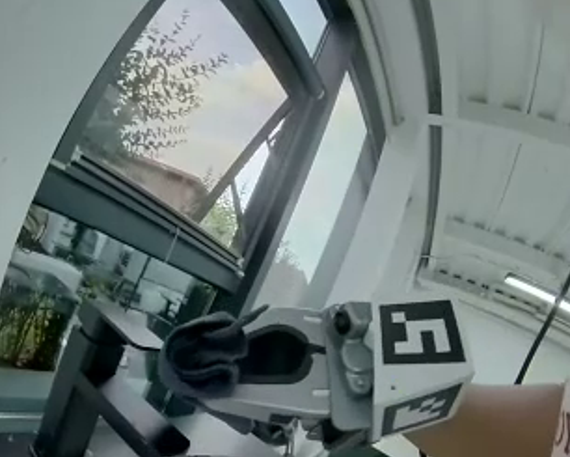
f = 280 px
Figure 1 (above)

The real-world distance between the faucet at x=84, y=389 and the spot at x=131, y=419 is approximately 5cm.
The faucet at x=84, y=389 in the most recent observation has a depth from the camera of 16cm.
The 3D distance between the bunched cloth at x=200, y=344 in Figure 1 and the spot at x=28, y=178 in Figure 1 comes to 22cm.
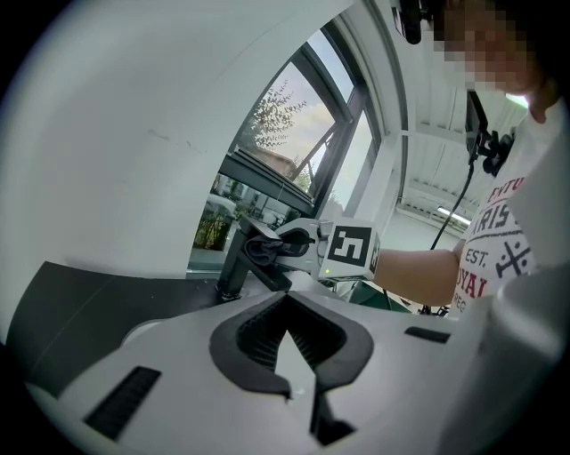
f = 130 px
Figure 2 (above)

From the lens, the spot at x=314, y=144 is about 89cm away.
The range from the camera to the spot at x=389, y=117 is 116cm.
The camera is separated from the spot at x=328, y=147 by 96cm.
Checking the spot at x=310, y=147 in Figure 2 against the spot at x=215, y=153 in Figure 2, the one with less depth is the spot at x=215, y=153 in Figure 2.
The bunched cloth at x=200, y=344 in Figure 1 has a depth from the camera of 17cm.
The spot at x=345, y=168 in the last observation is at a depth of 136cm.
